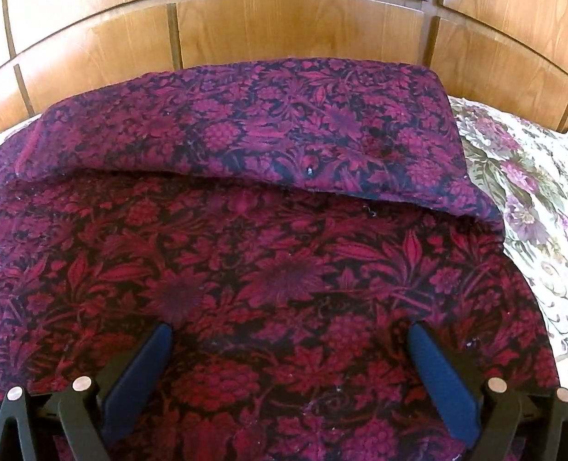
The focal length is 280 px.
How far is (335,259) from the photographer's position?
5.13 inches

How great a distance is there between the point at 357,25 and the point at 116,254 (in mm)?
435

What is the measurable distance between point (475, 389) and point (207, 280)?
0.11m

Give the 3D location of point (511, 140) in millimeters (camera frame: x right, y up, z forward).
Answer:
(310, 130, 283)

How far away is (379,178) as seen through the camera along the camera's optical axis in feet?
0.45

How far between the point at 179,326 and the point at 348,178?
4.22 inches

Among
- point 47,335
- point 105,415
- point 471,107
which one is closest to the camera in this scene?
point 105,415

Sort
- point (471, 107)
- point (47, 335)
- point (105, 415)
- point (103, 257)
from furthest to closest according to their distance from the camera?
point (471, 107) → point (103, 257) → point (47, 335) → point (105, 415)

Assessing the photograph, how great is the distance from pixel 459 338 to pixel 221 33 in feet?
1.52

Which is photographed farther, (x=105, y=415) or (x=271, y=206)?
(x=271, y=206)

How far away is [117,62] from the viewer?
0.37 m

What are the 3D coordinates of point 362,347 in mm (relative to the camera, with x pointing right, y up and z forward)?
(31, -45, 102)

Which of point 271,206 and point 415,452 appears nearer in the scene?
point 415,452

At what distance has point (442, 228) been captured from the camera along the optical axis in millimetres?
140

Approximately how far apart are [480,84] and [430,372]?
0.55m

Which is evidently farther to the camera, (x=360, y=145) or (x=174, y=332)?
(x=360, y=145)

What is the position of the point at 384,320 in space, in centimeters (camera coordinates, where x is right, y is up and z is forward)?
(4.2, -3.7, 10.9)

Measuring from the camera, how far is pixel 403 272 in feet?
0.41

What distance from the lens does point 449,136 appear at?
17.5 centimetres

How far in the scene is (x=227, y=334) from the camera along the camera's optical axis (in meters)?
0.11

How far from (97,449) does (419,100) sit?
0.850 ft

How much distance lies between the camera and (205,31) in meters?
0.35

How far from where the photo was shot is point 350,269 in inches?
4.98
